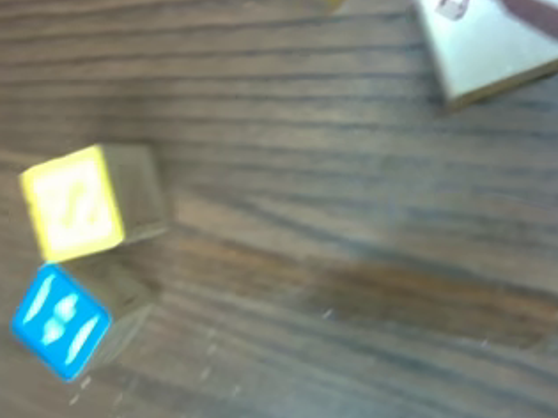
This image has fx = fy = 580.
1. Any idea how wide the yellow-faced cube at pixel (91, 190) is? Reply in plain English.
The span of the yellow-faced cube at pixel (91, 190) from edge to edge is 30 mm.
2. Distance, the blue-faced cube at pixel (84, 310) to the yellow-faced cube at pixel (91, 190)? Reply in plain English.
The straight-line distance between the blue-faced cube at pixel (84, 310) and the yellow-faced cube at pixel (91, 190) is 39 mm.
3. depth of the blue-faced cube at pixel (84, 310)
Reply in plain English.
The blue-faced cube at pixel (84, 310) has a depth from the camera of 184 mm.
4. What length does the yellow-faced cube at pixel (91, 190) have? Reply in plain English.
The maximum extent of the yellow-faced cube at pixel (91, 190) is roughly 42 mm.
